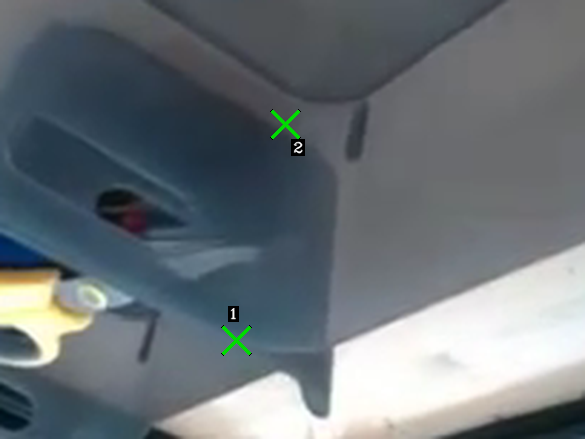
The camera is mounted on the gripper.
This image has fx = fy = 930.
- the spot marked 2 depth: 30.0 centimetres
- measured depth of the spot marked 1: 27.0 centimetres
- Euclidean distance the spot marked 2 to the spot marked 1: 7.3 centimetres
